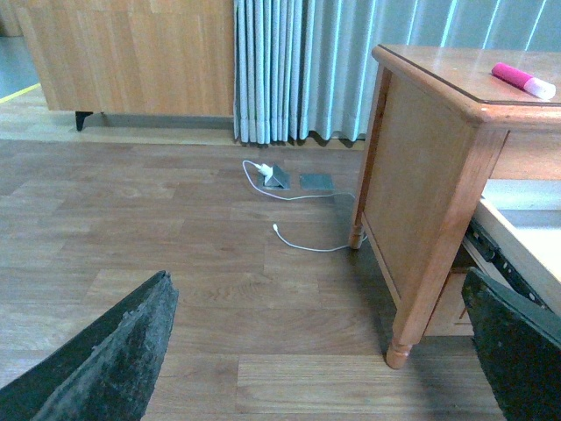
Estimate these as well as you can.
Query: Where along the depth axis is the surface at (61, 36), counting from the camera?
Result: 1.39 meters
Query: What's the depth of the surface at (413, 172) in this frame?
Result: 0.57 meters
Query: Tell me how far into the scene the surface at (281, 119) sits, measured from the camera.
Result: 1.54 meters
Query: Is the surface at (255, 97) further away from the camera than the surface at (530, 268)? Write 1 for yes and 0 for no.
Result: 1
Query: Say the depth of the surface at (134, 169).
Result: 1.33 meters
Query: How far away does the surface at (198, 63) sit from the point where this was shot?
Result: 1.44 meters
